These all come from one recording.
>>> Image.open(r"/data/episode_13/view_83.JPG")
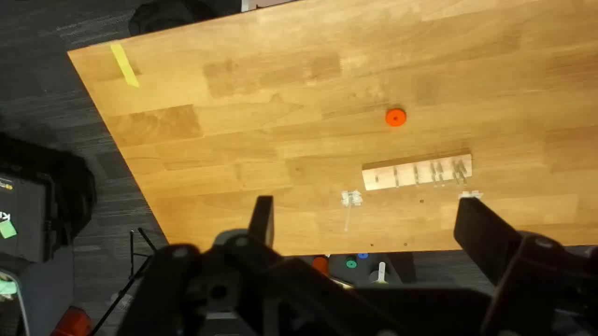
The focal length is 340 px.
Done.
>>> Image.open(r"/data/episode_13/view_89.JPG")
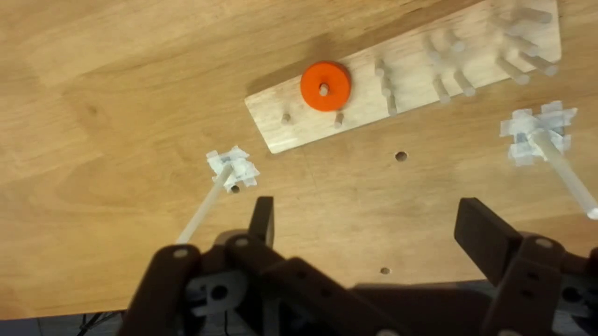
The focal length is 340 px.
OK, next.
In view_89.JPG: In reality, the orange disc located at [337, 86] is 3.6 cm wide.
